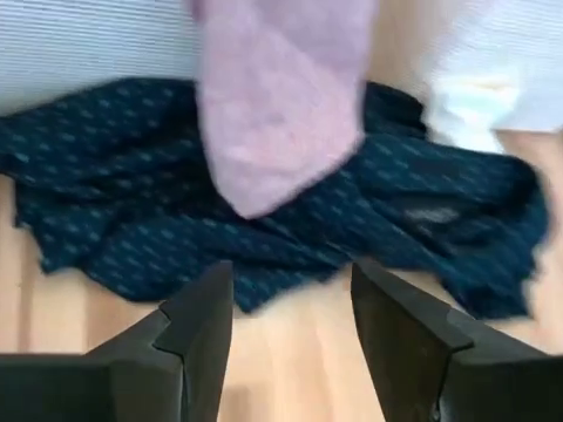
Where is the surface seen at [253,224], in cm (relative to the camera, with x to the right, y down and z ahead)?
(-2.0, 1.0, 27.6)

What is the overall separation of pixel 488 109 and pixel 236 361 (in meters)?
0.309

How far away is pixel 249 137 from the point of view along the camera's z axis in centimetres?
21.2

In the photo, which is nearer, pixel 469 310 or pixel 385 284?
pixel 385 284

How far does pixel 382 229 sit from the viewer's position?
27.9 centimetres

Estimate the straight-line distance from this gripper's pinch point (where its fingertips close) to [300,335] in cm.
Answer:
20.7

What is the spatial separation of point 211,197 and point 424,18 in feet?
0.764

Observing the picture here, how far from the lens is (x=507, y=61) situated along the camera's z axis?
327 mm

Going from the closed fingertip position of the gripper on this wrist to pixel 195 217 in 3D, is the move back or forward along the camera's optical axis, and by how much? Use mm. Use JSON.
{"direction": "forward", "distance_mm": 156}

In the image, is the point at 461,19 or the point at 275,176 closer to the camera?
the point at 275,176

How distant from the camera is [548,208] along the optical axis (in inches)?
12.08

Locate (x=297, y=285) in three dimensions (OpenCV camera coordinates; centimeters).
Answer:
(1.2, 5.8, 29.8)

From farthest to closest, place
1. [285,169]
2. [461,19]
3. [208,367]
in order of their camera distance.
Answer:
[461,19] > [285,169] > [208,367]

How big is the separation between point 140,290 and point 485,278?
27.1cm

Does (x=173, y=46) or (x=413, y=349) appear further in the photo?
(x=173, y=46)

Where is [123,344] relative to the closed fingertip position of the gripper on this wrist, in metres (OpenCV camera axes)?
(-0.028, 0.002, -0.050)

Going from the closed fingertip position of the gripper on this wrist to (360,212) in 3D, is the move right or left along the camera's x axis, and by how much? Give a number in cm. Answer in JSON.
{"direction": "right", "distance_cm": 5.2}

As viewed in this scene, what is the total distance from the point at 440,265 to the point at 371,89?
6.49 inches

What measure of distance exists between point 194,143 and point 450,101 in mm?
230

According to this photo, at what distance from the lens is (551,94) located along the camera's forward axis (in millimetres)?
389

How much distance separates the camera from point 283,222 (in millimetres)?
279

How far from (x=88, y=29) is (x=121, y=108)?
0.180 ft

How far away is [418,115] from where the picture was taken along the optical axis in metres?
0.359

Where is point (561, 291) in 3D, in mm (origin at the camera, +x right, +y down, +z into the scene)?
(279, 81, 399)

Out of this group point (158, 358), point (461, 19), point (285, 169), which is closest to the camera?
point (158, 358)

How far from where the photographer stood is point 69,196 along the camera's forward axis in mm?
253

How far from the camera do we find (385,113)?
0.345 m
